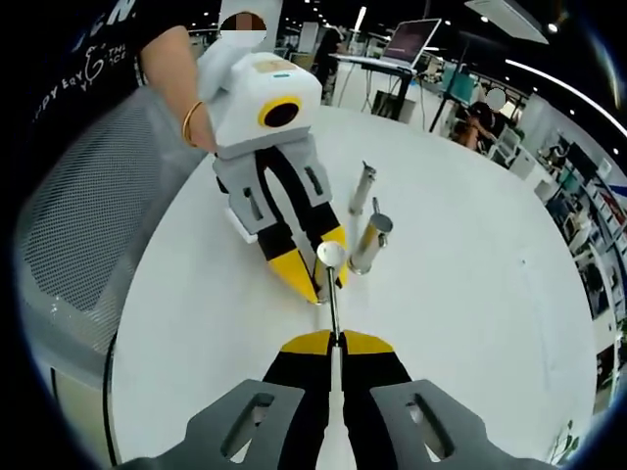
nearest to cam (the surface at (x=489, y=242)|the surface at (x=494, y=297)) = surface at (x=494, y=297)
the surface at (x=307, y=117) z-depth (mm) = 123
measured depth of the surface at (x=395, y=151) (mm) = 384
